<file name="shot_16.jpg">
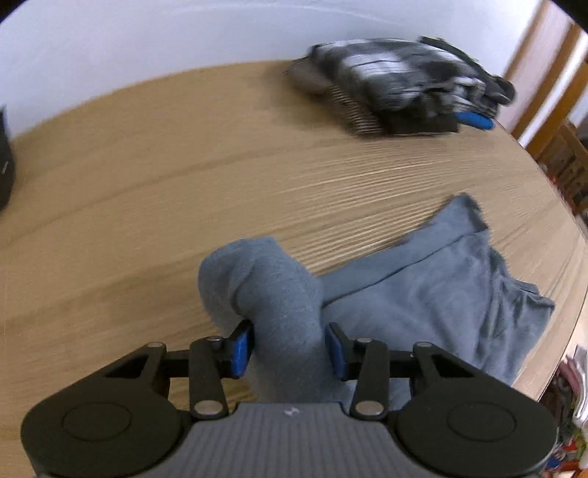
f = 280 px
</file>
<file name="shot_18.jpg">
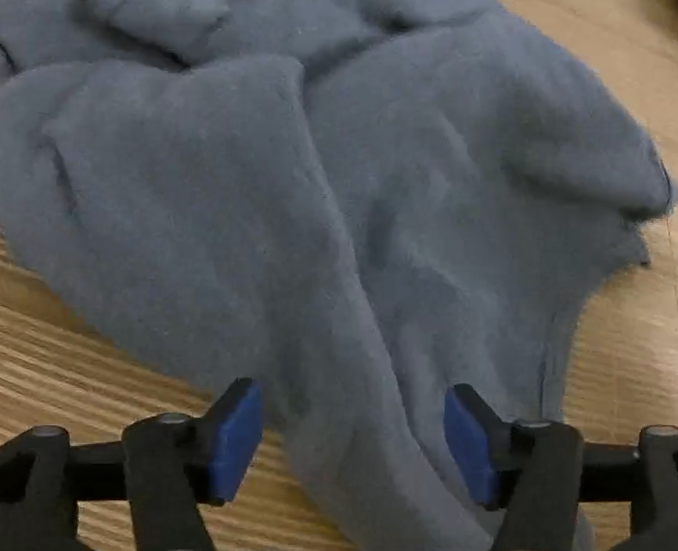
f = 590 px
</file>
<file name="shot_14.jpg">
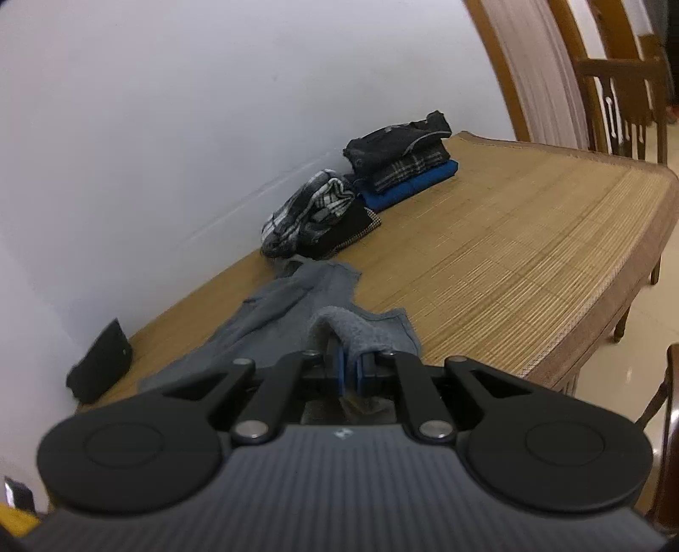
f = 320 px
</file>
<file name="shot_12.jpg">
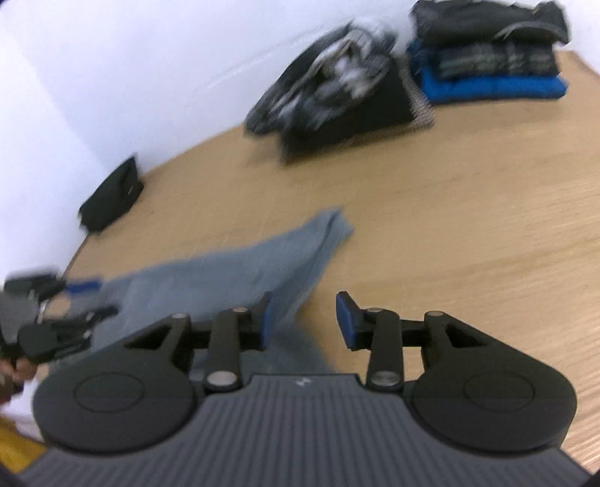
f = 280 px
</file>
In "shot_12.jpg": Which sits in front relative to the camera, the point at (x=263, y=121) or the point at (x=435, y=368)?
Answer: The point at (x=435, y=368)
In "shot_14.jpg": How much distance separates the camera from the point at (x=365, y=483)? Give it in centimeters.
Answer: 4.7 cm
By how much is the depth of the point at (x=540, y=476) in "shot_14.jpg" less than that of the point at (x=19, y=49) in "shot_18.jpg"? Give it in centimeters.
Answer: 18.3 cm
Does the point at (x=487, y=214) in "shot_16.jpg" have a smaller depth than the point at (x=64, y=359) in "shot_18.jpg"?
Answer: No
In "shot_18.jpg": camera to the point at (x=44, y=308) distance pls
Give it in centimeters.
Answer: 18.6 cm
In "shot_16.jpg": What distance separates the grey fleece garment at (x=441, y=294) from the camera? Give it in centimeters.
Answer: 26.8 cm
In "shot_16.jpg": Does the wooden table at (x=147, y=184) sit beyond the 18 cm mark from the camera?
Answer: Yes
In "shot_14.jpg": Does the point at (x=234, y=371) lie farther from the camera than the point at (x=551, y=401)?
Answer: Yes
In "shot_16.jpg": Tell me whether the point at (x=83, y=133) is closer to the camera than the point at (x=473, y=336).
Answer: No
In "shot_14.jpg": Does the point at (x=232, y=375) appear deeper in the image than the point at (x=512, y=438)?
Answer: Yes
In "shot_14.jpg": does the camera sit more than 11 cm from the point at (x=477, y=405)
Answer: No
